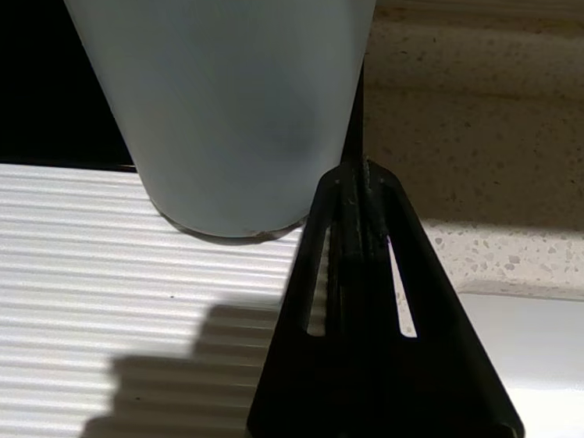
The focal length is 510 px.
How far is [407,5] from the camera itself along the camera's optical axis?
0.759 ft

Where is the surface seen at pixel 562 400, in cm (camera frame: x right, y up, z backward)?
(17.0, -11.4, -31.0)

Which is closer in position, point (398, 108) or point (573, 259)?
point (573, 259)

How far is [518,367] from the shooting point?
27.3 centimetres

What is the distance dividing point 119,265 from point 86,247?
0.039ft

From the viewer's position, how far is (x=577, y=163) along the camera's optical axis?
241 millimetres

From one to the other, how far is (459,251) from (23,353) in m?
0.17

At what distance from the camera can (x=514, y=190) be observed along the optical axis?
0.24 metres

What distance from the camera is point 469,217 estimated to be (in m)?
0.23

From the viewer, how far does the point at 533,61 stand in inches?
9.53

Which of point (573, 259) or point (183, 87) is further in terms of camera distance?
point (573, 259)

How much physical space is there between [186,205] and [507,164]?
0.17 meters

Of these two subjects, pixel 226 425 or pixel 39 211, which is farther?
pixel 39 211

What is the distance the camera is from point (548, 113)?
0.26 m

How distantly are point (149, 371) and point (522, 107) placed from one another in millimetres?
223

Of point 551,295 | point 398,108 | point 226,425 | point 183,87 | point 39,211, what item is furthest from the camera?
point 398,108

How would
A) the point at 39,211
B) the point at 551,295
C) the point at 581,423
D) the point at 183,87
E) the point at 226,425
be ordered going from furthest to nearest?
the point at 581,423
the point at 551,295
the point at 39,211
the point at 226,425
the point at 183,87

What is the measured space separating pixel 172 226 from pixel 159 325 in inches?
1.16

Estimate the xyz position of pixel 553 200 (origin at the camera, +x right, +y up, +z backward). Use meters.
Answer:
(0.124, 0.009, -0.234)

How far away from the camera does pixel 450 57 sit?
24.6 centimetres

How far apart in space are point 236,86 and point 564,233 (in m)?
0.18

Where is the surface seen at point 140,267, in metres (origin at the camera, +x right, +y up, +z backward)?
(-0.042, -0.014, -0.144)

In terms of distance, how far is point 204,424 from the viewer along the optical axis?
0.12 meters
